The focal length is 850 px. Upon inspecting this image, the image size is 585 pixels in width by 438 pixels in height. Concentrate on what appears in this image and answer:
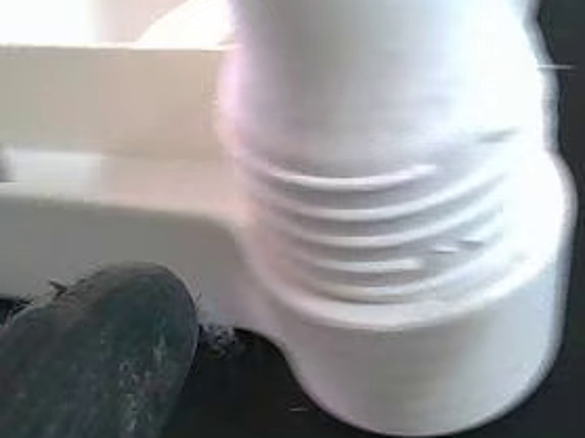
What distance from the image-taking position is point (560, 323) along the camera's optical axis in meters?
0.169

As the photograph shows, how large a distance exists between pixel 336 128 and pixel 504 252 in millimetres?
36

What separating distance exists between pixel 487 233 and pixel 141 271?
5.6 centimetres

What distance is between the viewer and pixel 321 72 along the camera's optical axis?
0.112 m

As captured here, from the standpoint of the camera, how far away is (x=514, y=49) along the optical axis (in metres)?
0.120

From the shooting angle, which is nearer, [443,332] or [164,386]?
[164,386]

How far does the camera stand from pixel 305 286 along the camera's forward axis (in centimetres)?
13.9

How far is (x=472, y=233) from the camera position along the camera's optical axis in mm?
126

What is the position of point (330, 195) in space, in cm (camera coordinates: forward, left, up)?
(12.1, -0.5, 0.3)

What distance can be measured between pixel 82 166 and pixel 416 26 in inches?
6.05

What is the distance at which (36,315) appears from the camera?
0.271 feet

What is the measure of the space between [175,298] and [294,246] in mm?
38

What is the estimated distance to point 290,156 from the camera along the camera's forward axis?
12.1 centimetres

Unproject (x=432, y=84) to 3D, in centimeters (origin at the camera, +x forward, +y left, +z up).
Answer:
(11.2, -1.9, 1.8)

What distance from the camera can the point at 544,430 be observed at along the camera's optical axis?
155 millimetres

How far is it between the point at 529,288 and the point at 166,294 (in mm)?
68

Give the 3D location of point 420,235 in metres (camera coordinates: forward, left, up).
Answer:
(0.124, -0.019, -0.002)

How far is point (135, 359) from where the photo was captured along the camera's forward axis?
0.084m
